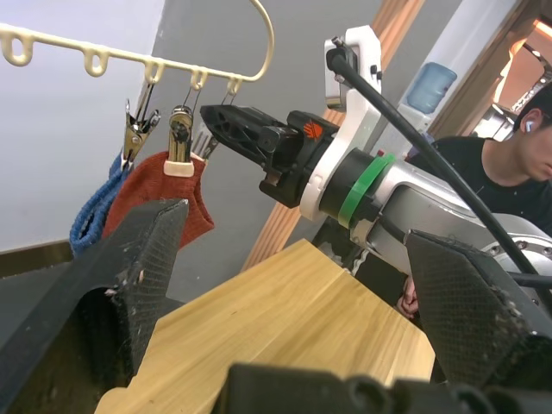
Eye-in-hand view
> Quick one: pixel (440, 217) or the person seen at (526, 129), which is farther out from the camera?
the person seen at (526, 129)
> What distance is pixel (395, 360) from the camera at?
around 51.4 centimetres
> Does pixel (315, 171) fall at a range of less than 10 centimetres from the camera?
no
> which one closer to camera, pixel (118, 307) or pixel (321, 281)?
pixel (118, 307)
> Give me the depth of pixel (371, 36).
around 20.7 centimetres
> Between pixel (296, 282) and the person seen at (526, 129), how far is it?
around 66.5 centimetres
